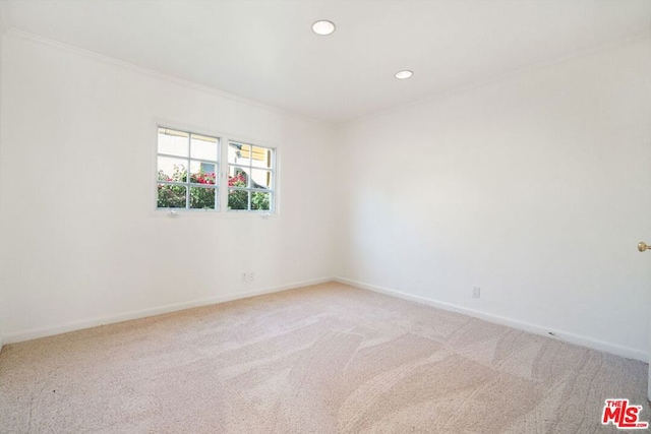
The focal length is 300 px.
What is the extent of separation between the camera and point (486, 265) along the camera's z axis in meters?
3.21

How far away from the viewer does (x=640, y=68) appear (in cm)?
238

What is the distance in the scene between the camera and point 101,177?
2840 millimetres

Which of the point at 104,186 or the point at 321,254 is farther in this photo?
the point at 321,254

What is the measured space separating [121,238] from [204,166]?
1197 mm

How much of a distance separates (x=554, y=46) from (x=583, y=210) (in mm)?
1456

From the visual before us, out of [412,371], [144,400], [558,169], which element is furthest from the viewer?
[558,169]

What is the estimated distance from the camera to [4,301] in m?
2.42

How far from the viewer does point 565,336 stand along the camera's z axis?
269cm

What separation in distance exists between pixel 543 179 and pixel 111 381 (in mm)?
3893

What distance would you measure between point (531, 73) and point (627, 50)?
26.0 inches

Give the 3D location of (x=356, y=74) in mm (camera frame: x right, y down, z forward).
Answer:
(328, -1508, 3127)

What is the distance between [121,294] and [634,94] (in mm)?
4923

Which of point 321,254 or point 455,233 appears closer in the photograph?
point 455,233

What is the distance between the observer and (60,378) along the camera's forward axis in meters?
1.96

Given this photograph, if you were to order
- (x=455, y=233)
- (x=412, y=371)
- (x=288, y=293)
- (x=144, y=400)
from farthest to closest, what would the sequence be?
(x=288, y=293) → (x=455, y=233) → (x=412, y=371) → (x=144, y=400)

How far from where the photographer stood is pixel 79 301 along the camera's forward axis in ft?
9.02

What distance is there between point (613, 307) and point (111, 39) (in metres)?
4.86

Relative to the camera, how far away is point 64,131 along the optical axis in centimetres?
265

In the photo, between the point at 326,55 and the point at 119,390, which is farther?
the point at 326,55

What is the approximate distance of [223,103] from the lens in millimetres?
3641

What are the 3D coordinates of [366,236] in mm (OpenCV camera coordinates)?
(625, 293, 4484)

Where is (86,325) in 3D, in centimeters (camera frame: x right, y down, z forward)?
(-224, 102, 278)
